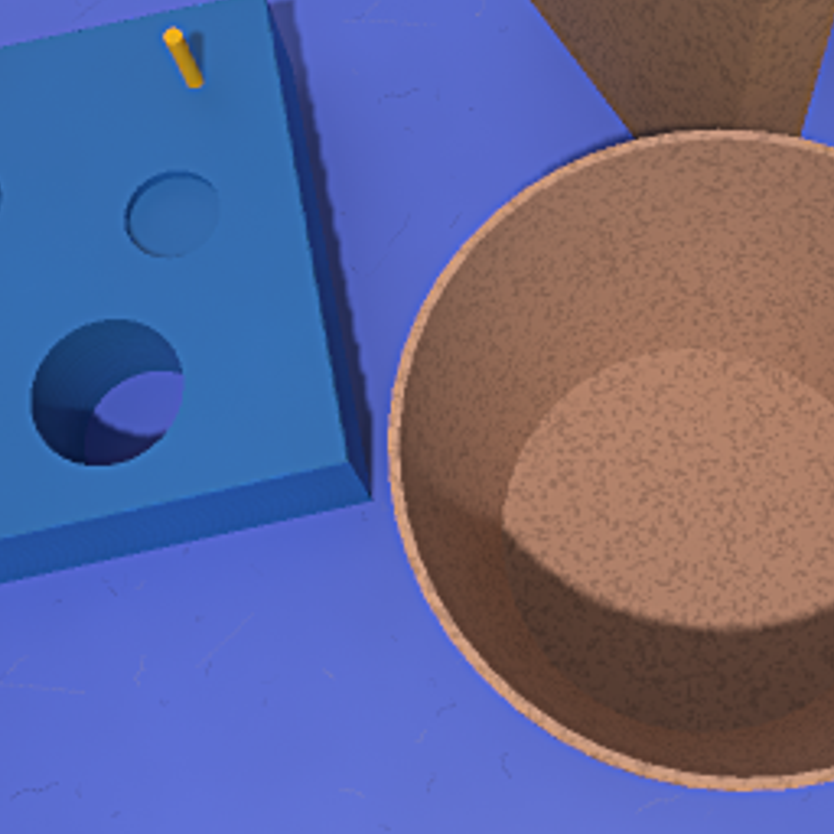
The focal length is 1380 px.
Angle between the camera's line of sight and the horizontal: 71 degrees
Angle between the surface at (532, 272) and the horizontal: 82 degrees
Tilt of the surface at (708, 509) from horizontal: 0 degrees
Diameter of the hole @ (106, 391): 4 cm
